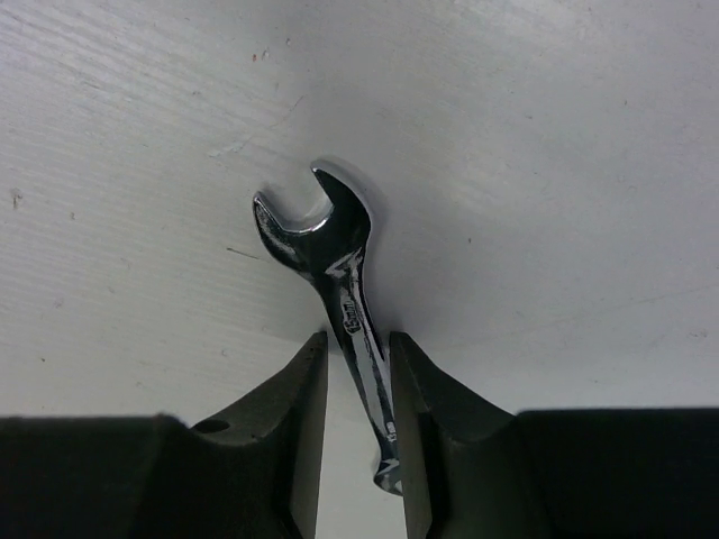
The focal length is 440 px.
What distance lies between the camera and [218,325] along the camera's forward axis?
0.142 m

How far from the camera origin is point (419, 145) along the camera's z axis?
0.106 metres

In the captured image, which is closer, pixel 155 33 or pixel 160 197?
pixel 155 33

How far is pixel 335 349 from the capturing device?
0.146 metres

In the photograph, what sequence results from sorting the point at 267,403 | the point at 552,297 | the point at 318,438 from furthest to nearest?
the point at 552,297, the point at 318,438, the point at 267,403

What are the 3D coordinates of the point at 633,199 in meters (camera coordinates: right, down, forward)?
(0.070, -0.019, 0.114)

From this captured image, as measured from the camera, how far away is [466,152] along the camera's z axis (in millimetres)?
107

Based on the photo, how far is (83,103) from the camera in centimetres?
10.1

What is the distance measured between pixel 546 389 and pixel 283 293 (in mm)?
100

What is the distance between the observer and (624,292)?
0.132 meters

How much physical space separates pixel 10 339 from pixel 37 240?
4.8 centimetres

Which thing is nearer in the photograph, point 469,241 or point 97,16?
point 97,16

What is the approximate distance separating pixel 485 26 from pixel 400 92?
2.2 cm

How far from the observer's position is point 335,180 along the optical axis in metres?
0.109

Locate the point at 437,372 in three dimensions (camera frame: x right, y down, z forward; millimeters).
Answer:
(17, 23, 103)

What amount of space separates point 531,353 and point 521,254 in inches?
1.64

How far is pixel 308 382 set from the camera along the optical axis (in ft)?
0.321

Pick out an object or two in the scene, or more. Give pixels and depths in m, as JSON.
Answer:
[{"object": "wrench", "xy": [351, 303], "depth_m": 0.131}]
